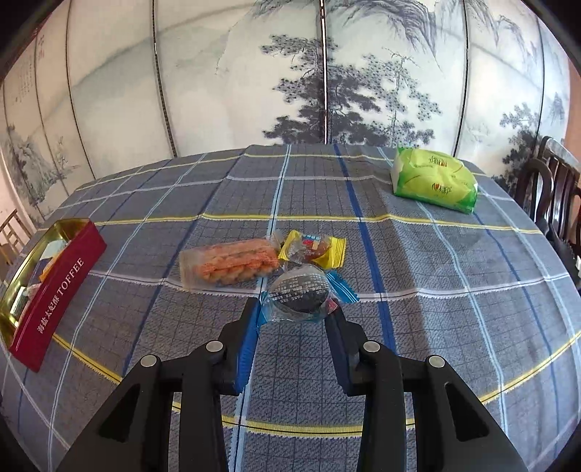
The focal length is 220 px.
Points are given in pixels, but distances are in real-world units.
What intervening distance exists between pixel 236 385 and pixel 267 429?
83 mm

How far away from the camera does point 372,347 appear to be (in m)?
0.075

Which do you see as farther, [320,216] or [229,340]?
[320,216]

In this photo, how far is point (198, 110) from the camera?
1.785 feet

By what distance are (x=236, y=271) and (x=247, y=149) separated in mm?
378

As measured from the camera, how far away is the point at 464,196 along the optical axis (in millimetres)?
247

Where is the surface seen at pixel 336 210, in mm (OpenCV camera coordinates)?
(57, -46, 278)

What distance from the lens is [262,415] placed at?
115 mm

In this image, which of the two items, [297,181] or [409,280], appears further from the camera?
[297,181]

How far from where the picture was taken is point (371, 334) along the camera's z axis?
155mm

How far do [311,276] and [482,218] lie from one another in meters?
0.331

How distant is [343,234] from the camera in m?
0.241

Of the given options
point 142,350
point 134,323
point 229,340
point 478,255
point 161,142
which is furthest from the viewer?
point 161,142

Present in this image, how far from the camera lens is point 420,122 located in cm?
54.2

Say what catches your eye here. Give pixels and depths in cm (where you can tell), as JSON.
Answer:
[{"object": "yellow-wrapped brown sweet", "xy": [314, 249], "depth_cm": 19.6}, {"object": "clear blue-edged wrapper", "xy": [300, 293]}, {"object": "grey plaid tablecloth", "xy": [418, 327], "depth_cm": 15.0}, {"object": "green plastic bag", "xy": [434, 180], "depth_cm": 25.6}]

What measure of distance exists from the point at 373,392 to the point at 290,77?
0.652 metres

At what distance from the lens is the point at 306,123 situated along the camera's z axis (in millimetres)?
567

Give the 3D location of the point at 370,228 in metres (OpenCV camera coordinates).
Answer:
(0.091, -0.020, 0.246)
